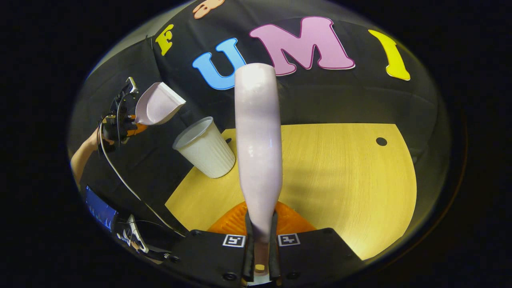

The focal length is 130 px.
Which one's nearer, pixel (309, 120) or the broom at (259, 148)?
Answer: Closer: the broom at (259, 148)
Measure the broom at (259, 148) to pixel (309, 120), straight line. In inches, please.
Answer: They're about 22.2 in apart.
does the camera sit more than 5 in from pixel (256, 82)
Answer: no
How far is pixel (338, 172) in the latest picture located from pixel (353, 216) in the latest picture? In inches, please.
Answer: Roughly 6.6 in.
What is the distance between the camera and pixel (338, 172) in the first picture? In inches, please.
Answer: That's 13.1 in.
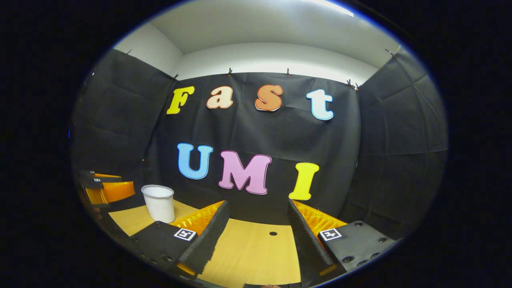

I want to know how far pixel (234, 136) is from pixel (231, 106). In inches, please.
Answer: Estimated: 8.0 in.
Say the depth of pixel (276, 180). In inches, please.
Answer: Approximately 26.4 in.
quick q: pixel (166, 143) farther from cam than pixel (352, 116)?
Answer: yes
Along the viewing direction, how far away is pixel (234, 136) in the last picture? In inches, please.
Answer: I'd estimate 27.7 in.
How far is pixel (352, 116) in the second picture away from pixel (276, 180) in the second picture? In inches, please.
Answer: Around 25.4 in, point to point.
